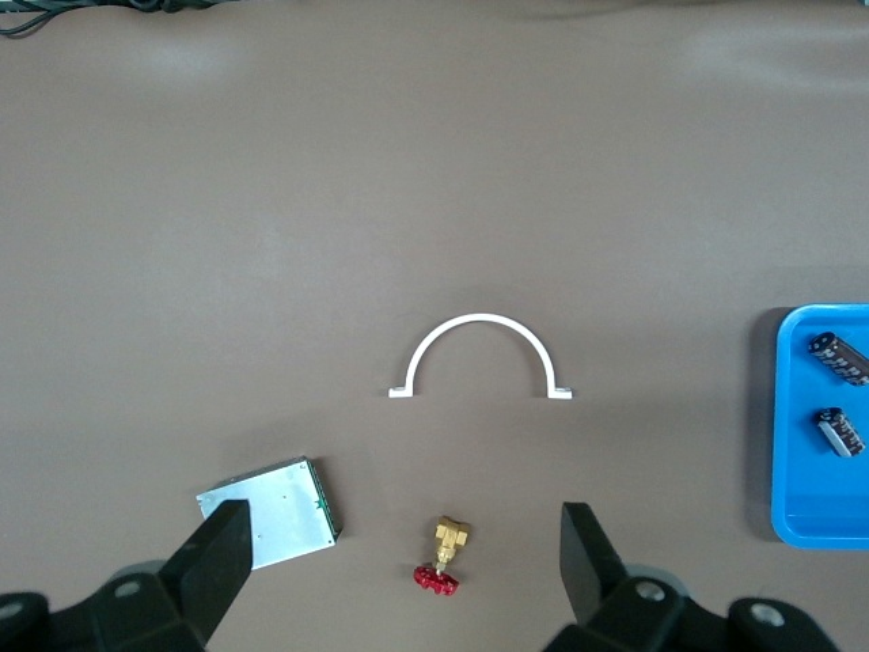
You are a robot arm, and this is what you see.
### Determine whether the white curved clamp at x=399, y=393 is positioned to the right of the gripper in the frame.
no

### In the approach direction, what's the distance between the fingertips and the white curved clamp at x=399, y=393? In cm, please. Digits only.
40.6

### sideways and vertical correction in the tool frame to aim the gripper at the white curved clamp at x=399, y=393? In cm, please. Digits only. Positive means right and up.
-3.3, -4.0

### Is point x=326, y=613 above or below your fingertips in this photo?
below

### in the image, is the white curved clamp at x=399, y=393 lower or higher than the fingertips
higher

